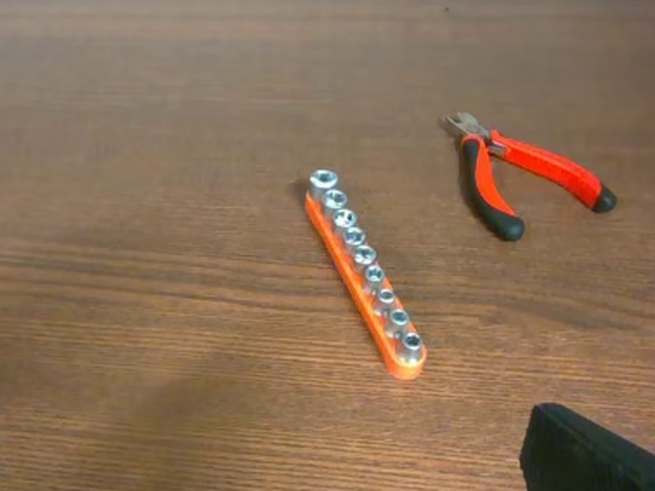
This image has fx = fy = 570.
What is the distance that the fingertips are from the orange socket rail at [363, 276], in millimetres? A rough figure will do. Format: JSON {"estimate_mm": 183}
